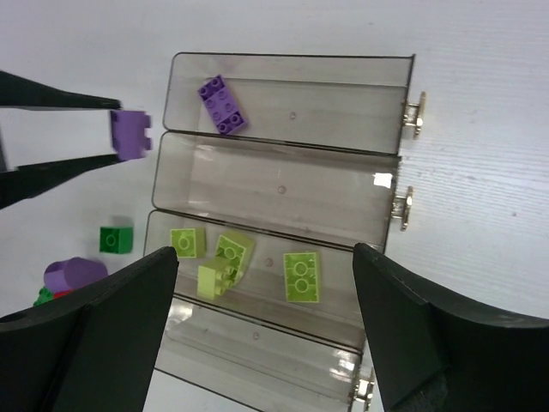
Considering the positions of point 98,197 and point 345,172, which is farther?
point 98,197

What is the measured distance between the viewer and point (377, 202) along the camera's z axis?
32.6 cm

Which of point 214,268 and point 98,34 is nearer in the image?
point 214,268

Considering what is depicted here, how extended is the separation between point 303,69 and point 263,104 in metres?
0.054

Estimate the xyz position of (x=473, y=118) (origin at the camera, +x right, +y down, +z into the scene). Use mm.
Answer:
(177, -80, 302)

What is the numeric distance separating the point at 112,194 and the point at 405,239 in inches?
13.78

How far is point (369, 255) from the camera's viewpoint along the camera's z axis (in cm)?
12.4

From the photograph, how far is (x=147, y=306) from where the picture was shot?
0.376ft

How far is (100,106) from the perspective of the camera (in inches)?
8.97

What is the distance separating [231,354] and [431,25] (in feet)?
1.278

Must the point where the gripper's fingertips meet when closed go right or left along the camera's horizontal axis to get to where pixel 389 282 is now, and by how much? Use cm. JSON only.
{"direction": "right", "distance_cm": 3.8}

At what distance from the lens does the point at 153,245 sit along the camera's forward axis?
16.00 inches

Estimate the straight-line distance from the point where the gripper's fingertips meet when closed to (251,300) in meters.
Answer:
0.232

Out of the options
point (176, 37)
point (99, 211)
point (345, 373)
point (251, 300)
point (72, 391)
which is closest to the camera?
point (72, 391)

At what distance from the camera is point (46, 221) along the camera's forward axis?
0.464 m

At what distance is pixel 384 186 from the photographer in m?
0.325

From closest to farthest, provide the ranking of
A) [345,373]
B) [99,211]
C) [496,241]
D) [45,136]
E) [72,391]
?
[72,391] → [496,241] → [345,373] → [99,211] → [45,136]

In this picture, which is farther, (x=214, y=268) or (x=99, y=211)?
(x=99, y=211)

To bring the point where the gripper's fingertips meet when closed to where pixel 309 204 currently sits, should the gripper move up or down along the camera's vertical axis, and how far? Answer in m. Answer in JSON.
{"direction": "up", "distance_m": 0.023}

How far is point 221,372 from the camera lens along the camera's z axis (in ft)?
1.235

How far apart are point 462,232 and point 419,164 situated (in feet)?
0.237

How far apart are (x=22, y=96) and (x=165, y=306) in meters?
0.151

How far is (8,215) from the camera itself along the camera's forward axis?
1.603 ft

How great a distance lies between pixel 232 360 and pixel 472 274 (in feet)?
0.852

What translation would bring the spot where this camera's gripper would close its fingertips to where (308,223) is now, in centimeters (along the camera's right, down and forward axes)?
(3.8, -0.4, 19.9)

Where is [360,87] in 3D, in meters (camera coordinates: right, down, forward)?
(0.083, -0.120, 0.333)

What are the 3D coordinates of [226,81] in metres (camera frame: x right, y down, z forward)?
(-0.055, -0.142, 0.379)
